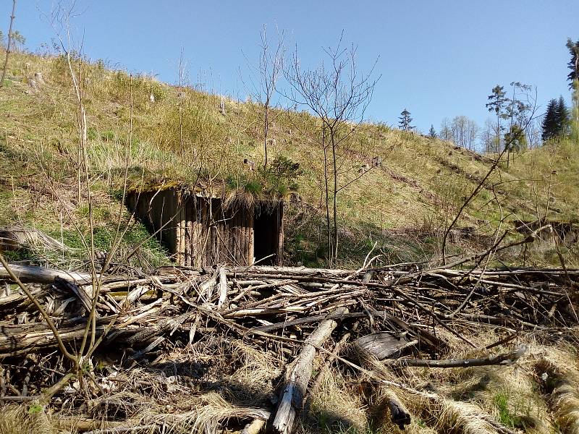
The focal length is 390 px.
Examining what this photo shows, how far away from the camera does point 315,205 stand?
1262 centimetres

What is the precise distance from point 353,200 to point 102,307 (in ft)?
38.3

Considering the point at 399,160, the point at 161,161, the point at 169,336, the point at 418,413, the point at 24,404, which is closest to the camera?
the point at 24,404

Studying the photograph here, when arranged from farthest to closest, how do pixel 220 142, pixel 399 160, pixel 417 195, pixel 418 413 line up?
pixel 399 160 → pixel 417 195 → pixel 220 142 → pixel 418 413

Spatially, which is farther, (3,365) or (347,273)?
(347,273)

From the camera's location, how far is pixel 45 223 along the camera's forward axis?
6941 millimetres

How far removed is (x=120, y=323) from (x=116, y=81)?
46.3ft

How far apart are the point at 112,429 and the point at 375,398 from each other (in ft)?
5.93

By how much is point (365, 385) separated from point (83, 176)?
6569mm

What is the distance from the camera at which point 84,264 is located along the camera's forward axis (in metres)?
4.36

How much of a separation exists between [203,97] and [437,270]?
44.7 feet

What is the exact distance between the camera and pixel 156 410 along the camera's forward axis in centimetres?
257

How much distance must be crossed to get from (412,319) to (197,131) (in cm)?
851

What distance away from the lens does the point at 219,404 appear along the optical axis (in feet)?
8.77

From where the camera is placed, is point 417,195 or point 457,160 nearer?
point 417,195

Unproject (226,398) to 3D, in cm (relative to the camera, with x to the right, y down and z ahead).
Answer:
(-45, 130, 282)

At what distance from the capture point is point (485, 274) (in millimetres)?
4992

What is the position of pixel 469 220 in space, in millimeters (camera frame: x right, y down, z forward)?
(7038, 127, 15391)

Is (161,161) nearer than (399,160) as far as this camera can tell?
Yes

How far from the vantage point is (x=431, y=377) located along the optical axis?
3.40 metres

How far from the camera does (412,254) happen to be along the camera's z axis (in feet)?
34.5

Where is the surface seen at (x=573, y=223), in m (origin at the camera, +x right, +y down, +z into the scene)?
(7.94, 0.19, 10.99)

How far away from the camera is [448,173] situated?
2027cm
